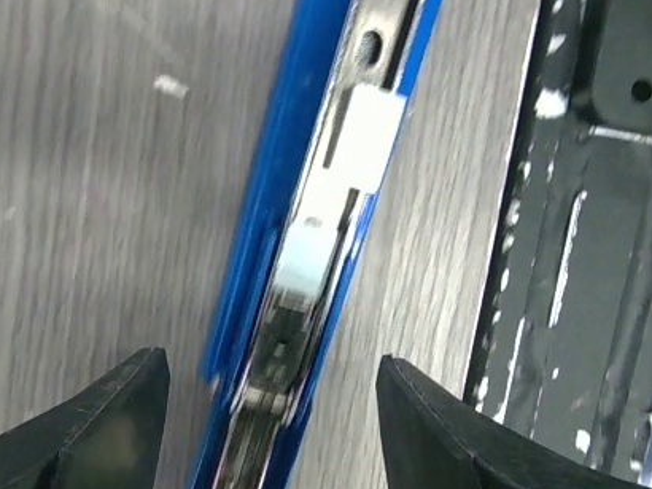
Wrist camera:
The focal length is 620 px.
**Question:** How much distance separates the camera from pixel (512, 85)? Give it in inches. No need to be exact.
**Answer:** about 7in

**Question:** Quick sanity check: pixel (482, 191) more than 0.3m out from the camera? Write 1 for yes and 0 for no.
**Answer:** 0

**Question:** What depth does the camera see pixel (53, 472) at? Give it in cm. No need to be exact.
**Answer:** about 7cm

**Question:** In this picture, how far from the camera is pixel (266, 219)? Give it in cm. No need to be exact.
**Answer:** about 16cm

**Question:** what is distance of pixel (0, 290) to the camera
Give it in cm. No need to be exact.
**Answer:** about 16cm

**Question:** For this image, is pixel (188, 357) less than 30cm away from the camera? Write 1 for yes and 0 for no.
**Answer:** 1

